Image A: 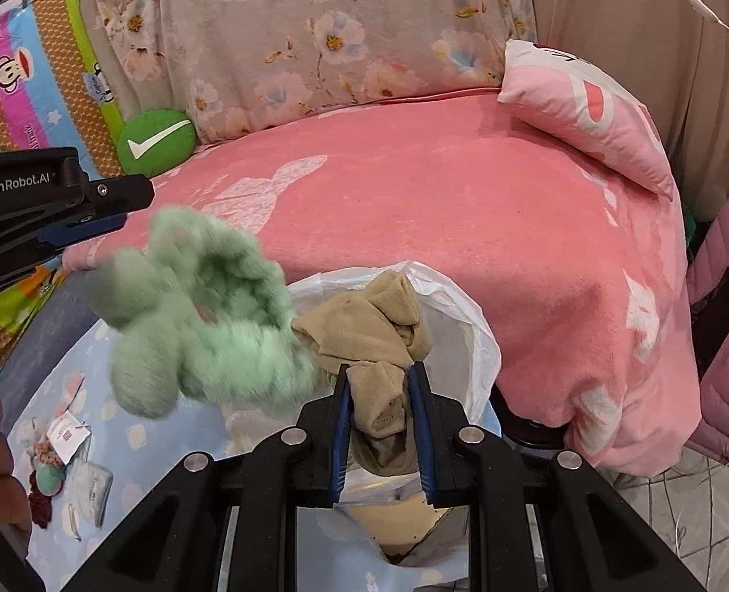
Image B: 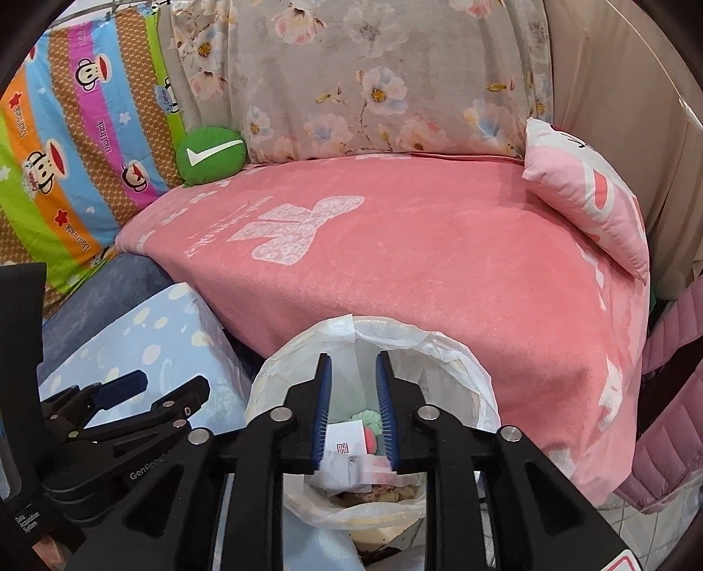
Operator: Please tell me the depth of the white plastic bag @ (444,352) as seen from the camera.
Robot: around 11.3 inches
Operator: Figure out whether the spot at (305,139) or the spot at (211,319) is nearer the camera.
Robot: the spot at (211,319)
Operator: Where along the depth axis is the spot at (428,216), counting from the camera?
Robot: around 18.7 inches
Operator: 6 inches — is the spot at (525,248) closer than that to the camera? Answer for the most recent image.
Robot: no
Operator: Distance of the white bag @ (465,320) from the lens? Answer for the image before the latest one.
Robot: around 10.8 inches
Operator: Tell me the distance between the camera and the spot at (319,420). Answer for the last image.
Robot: around 3.1 inches
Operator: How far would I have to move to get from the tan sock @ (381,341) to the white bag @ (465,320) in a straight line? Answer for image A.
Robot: around 6.4 inches
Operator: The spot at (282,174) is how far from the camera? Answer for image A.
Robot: around 23.2 inches
